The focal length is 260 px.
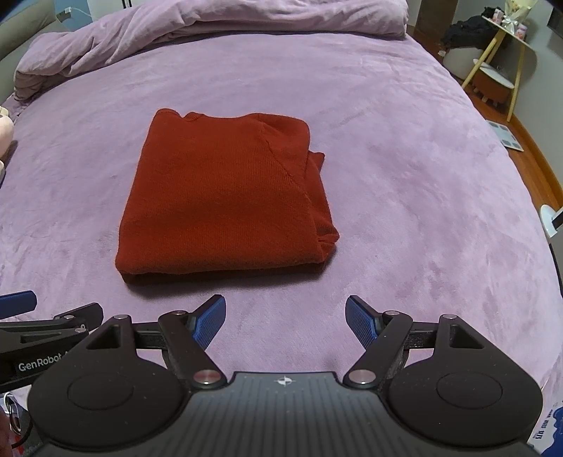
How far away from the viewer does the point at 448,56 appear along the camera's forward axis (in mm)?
1480

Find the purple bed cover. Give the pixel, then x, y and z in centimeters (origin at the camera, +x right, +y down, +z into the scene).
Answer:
(422, 183), at (17.2, -6.9, 29.3)

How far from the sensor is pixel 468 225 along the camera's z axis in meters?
0.253

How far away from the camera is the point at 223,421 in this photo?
4.1 cm

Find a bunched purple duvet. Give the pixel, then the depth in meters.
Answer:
[210,25], 0.596 meters

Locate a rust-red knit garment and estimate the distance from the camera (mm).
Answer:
(225, 196), 251 mm

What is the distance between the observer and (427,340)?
7.9 centimetres

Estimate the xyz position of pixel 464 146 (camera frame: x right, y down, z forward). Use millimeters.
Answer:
(275, -141, 317)

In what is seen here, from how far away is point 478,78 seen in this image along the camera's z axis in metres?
1.250

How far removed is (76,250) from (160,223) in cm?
12.4

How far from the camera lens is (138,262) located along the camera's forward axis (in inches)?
8.33

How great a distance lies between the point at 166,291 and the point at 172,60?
24.47 inches

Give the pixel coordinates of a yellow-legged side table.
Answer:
(500, 34)

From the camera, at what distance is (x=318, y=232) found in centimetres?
23.4

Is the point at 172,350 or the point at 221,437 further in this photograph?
the point at 172,350

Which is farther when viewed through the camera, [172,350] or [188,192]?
[188,192]

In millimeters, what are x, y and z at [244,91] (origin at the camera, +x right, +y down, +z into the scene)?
(-69, -246, 389)

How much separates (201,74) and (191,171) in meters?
0.321

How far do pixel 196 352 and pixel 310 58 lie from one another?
59.2 cm

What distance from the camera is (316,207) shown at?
0.244 m

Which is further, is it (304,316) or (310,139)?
(310,139)
